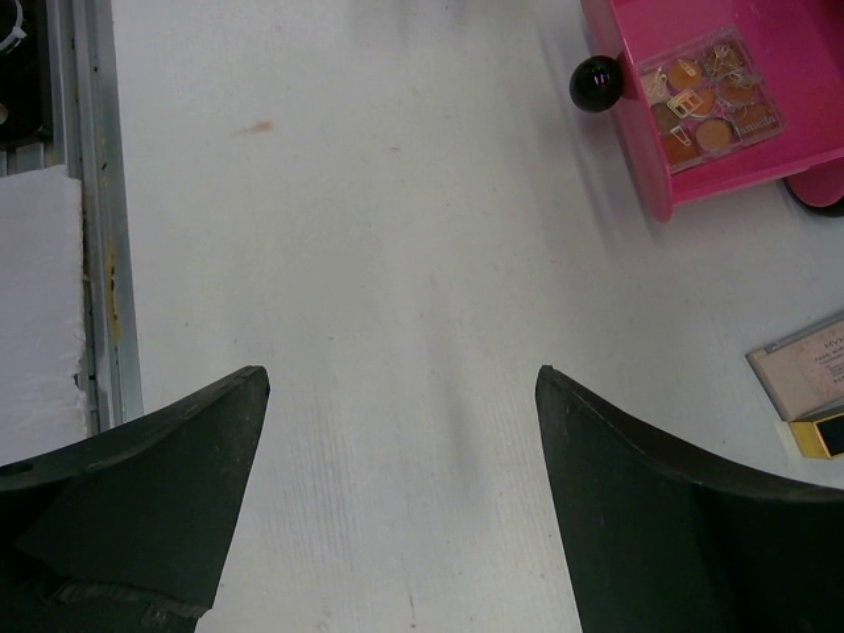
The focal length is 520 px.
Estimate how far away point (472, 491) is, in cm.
32.2
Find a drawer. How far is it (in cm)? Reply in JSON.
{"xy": [646, 148], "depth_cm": 28.4}
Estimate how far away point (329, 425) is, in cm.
33.6
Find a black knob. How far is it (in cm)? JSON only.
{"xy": [598, 83], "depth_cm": 28.8}
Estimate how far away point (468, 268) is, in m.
0.352
